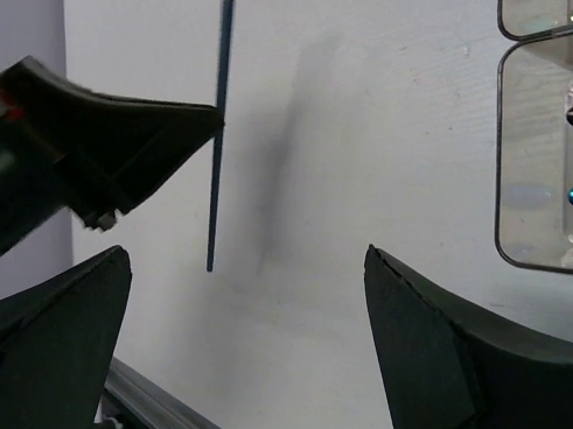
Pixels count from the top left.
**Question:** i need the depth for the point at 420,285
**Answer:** 11.1 centimetres

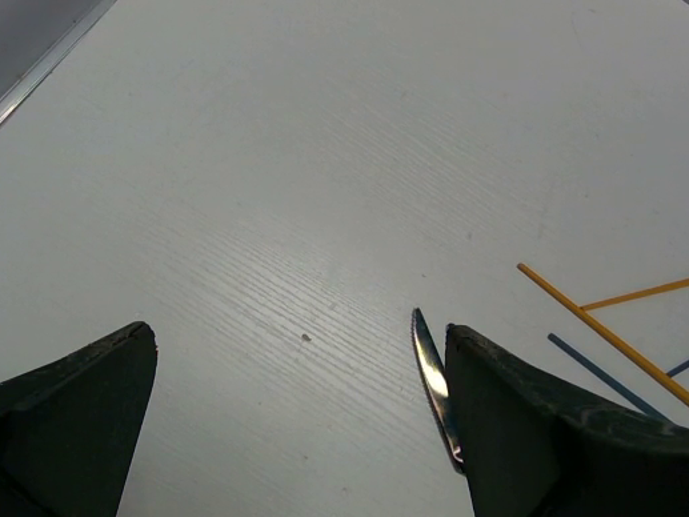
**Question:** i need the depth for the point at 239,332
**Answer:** 35.0 centimetres

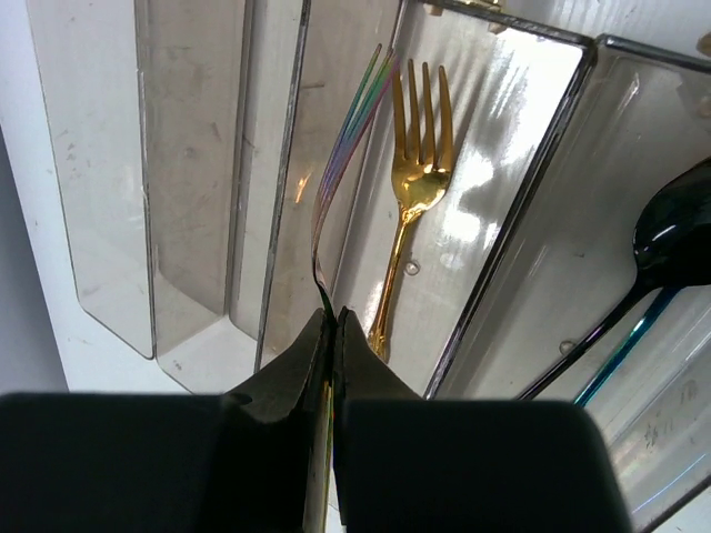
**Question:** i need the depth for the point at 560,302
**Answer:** 18.1 centimetres

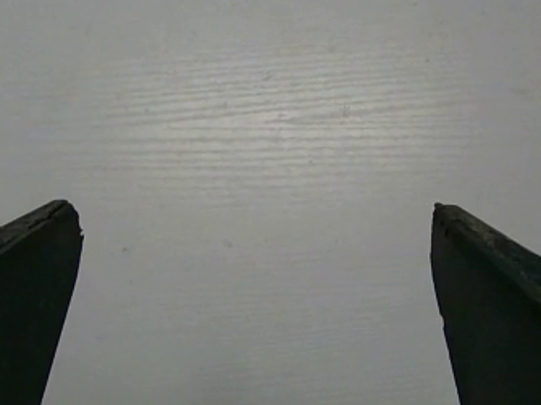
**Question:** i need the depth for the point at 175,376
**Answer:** 33.8 centimetres

